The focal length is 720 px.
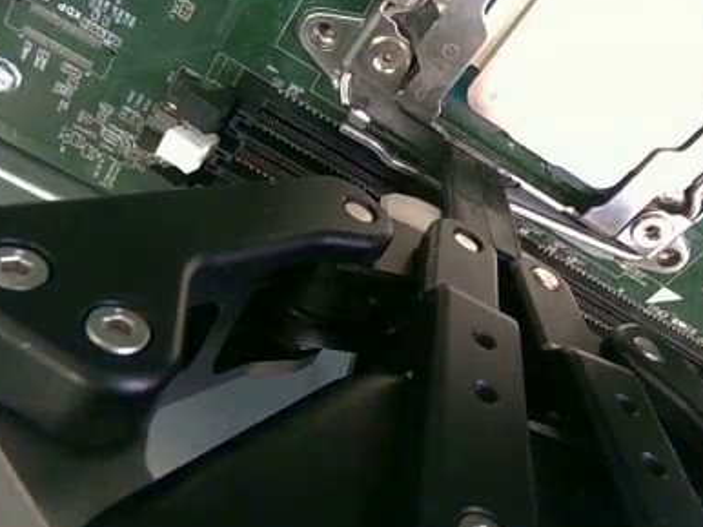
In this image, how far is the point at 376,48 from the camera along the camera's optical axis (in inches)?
5.42

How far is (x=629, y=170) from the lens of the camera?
146mm

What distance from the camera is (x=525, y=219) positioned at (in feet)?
0.541

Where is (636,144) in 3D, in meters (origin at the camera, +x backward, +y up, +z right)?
(-0.142, 0.024, 0.058)

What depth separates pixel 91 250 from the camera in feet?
0.266

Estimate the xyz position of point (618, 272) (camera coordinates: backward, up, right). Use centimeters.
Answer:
(-17.2, -0.2, 6.5)

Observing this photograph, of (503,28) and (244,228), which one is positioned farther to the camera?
(503,28)

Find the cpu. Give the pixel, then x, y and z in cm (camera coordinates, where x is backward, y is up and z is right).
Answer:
[611, 44], at (-12.9, 4.1, 4.8)

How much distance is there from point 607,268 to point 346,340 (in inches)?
3.38

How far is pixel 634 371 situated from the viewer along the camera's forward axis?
109 mm

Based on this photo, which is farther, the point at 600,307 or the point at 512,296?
the point at 600,307

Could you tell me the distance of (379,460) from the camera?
7.7cm

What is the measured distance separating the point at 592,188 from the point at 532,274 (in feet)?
0.127

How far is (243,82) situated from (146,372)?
9.3cm

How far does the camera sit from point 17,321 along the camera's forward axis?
0.227ft

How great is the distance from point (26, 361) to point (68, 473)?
0.036ft

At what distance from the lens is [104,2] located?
0.145 m

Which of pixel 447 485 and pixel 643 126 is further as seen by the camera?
pixel 643 126
